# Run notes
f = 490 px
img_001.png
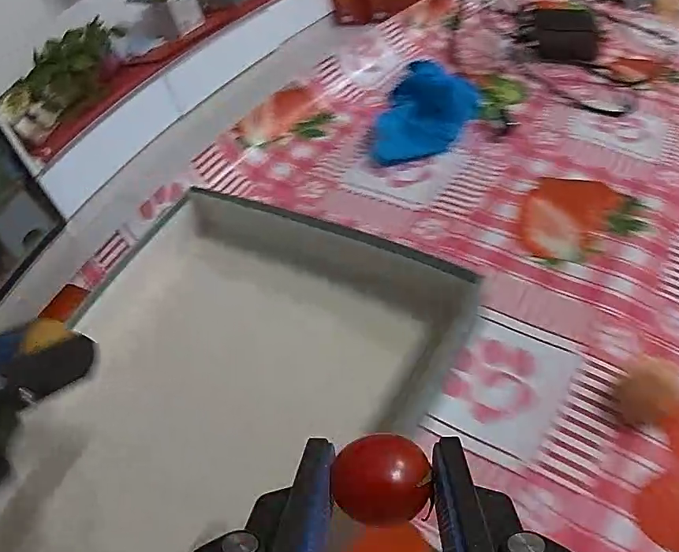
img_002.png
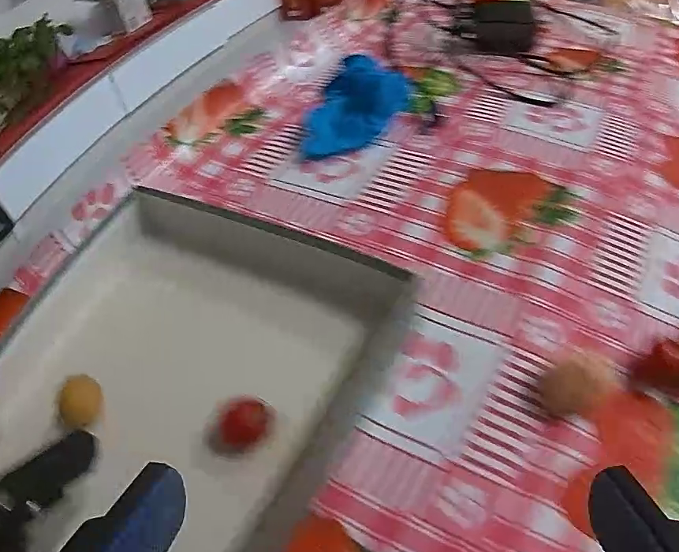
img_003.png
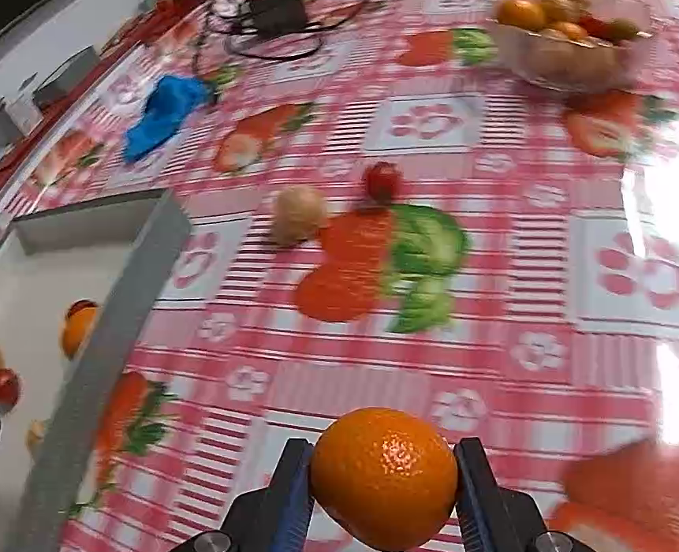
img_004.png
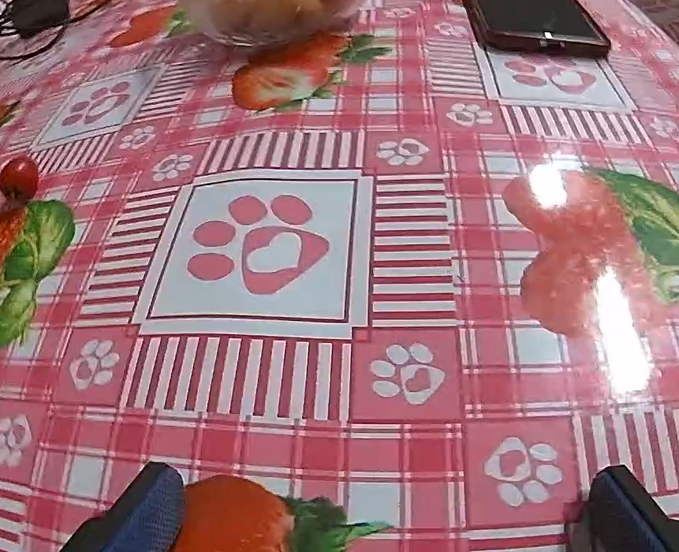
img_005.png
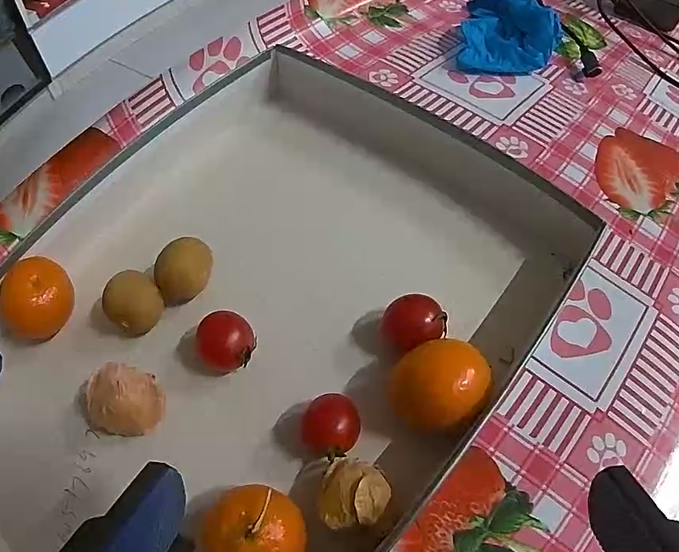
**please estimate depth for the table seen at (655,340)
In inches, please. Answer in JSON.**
{"result_in": 7.6}

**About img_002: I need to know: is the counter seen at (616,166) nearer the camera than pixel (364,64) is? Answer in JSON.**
{"result": true}

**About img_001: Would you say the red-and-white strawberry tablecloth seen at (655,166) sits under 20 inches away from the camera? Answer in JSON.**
{"result": true}

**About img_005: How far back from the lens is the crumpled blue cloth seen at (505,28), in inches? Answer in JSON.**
{"result_in": 12.4}

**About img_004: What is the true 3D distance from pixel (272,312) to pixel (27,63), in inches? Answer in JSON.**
{"result_in": 15.3}

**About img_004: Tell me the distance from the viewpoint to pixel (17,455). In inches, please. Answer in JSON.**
{"result_in": 4.9}

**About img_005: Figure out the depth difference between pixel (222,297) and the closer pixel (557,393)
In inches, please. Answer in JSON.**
{"result_in": 1.1}

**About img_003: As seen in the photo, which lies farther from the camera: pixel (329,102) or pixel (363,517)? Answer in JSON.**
{"result": "pixel (329,102)"}

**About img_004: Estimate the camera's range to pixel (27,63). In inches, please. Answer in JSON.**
{"result_in": 13.5}

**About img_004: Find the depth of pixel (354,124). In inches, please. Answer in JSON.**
{"result_in": 7.9}

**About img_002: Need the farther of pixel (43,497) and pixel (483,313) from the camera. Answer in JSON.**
{"result": "pixel (483,313)"}

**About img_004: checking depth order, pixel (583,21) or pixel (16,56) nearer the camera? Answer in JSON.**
{"result": "pixel (583,21)"}

